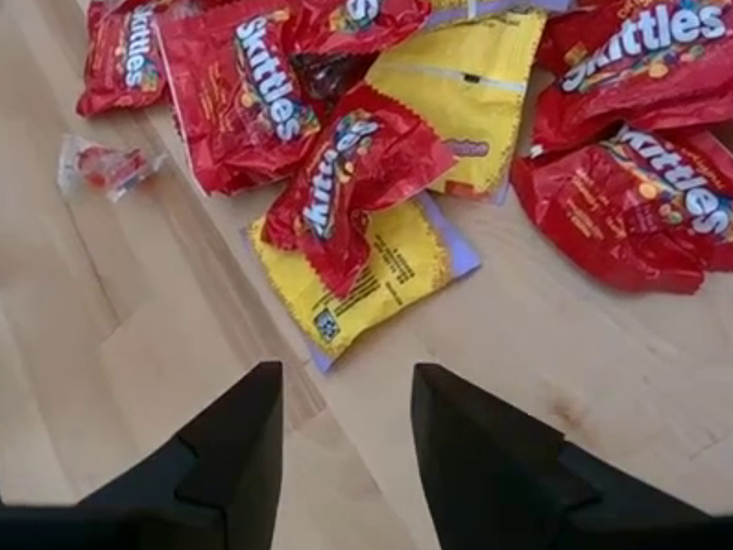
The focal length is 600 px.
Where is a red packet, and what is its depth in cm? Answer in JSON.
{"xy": [248, 119], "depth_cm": 26.4}
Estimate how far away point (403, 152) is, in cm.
23.0
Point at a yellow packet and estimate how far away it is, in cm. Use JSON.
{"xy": [453, 72], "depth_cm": 23.6}
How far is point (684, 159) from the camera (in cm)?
19.8
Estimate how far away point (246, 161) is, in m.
0.272
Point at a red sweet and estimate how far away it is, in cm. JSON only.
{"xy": [650, 207], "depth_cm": 19.2}
